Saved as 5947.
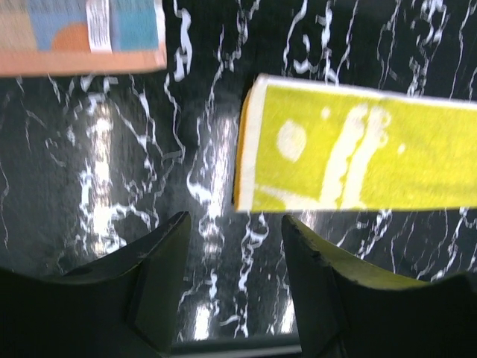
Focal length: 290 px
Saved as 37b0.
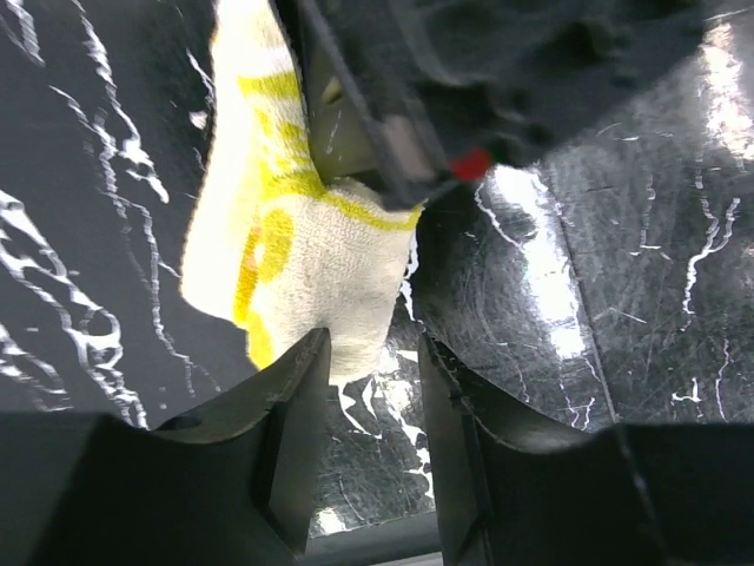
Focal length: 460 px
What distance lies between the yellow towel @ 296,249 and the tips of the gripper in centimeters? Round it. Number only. 4
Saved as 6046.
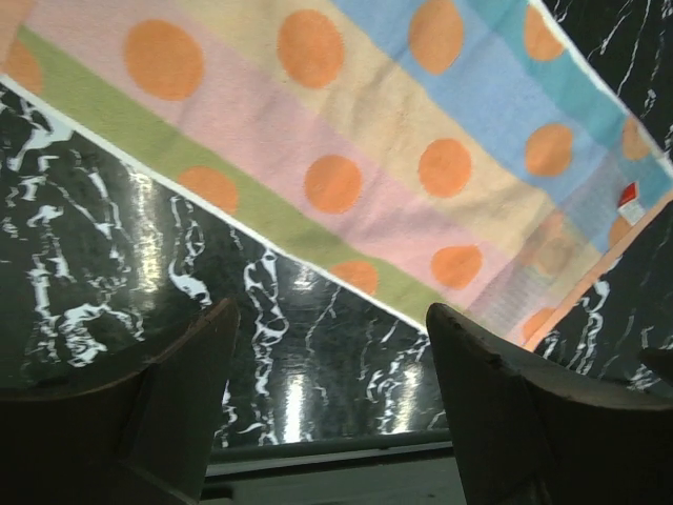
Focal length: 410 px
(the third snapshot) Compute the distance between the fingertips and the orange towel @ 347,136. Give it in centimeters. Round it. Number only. 18
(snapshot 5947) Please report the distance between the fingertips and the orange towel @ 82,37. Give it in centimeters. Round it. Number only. 18
